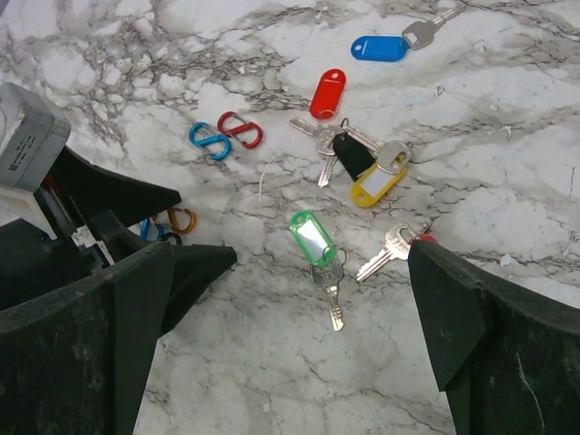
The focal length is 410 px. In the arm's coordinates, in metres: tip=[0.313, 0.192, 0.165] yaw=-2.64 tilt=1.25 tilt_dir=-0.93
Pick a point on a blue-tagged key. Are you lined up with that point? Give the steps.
Blue-tagged key: pixel (370, 47)
Where the gripper would land if lowered straight down: (377, 292)
Gap right in the picture ~ 0.009 m
Gap up in the picture ~ 0.198 m
Picture right, in the arm's axes = (cos(yaw), sin(yaw)) = (cos(-2.64), sin(-2.64)) = (-0.877, -0.481)
Picture up, in the arm's axes = (-sin(yaw), cos(yaw)) = (0.481, -0.877)
Move = gap right * picture right + gap up * picture up = 0.009 * (-0.877, -0.481) + 0.198 * (0.481, -0.877) = (0.087, -0.178) m
Goal = tip + move = (0.313, 0.192) + (0.087, -0.178) = (0.400, 0.014) m
Length of the move = sqrt(0.087**2 + (-0.178)**2) = 0.198 m
Lined up (within 0.02 m)? 0.198 >= 0.02, so no
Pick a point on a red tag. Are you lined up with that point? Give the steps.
Red tag: pixel (333, 80)
Where the gripper would land if lowered straight down: (377, 292)
Gap right in the picture ~ -0.023 m
Gap up in the picture ~ 0.174 m
Picture right, in the arm's axes = (cos(yaw), sin(yaw)) = (cos(-2.64), sin(-2.64)) = (-0.877, -0.481)
Picture up, in the arm's axes = (-sin(yaw), cos(yaw)) = (0.481, -0.877)
Move = gap right * picture right + gap up * picture up = -0.023 * (-0.877, -0.481) + 0.174 * (0.481, -0.877) = (0.104, -0.142) m
Goal = tip + move = (0.313, 0.192) + (0.104, -0.142) = (0.417, 0.050) m
Length of the move = sqrt(0.104**2 + (-0.142)**2) = 0.176 m
Lined up (within 0.02 m)? 0.176 >= 0.02, so no
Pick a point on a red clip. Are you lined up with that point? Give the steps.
Red clip: pixel (246, 125)
Where the gripper would land if lowered straight down: (377, 292)
Gap right in the picture ~ -0.104 m
Gap up in the picture ~ 0.149 m
Picture right, in the arm's axes = (cos(yaw), sin(yaw)) = (cos(-2.64), sin(-2.64)) = (-0.877, -0.481)
Picture up, in the arm's axes = (-sin(yaw), cos(yaw)) = (0.481, -0.877)
Move = gap right * picture right + gap up * picture up = -0.104 * (-0.877, -0.481) + 0.149 * (0.481, -0.877) = (0.163, -0.081) m
Goal = tip + move = (0.313, 0.192) + (0.163, -0.081) = (0.476, 0.111) m
Length of the move = sqrt(0.163**2 + (-0.081)**2) = 0.182 m
Lined up (within 0.02 m)? 0.182 >= 0.02, so no
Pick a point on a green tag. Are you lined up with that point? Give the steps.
Green tag: pixel (317, 245)
Where the gripper would land if lowered straight down: (377, 292)
Gap right in the picture ~ -0.042 m
Gap up in the picture ~ 0.036 m
Picture right, in the arm's axes = (cos(yaw), sin(yaw)) = (cos(-2.64), sin(-2.64)) = (-0.877, -0.481)
Picture up, in the arm's axes = (-sin(yaw), cos(yaw)) = (0.481, -0.877)
Move = gap right * picture right + gap up * picture up = -0.042 * (-0.877, -0.481) + 0.036 * (0.481, -0.877) = (0.054, -0.011) m
Goal = tip + move = (0.313, 0.192) + (0.054, -0.011) = (0.367, 0.181) m
Length of the move = sqrt(0.054**2 + (-0.011)**2) = 0.055 m
Lined up (within 0.02 m)? 0.055 >= 0.02, so no
